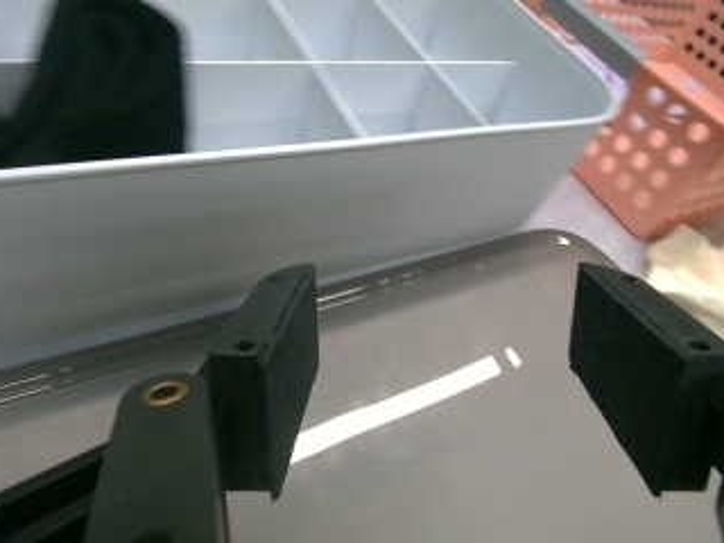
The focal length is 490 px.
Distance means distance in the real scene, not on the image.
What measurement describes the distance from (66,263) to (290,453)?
0.094 m

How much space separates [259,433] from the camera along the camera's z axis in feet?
0.232

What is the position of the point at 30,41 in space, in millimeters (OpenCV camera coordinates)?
(-148, -103, 229)

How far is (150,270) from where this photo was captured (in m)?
0.154

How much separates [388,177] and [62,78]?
0.314 feet

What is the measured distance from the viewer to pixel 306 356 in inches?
3.58

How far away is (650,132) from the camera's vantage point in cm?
25.4

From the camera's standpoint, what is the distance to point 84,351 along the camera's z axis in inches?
6.57

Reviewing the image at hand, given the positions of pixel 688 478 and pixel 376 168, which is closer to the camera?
pixel 688 478

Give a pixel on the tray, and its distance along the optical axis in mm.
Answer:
[458, 340], 205 mm

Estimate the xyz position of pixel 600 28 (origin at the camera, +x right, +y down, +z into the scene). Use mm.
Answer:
(127, -130, 253)

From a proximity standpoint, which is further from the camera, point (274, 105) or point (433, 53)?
point (433, 53)

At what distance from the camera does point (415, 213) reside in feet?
0.635

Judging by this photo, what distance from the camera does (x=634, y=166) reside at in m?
0.268

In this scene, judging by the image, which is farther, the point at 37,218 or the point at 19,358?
the point at 19,358

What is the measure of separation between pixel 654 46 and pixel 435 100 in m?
0.359

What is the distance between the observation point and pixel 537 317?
0.732 ft

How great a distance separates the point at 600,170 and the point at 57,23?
27.2cm
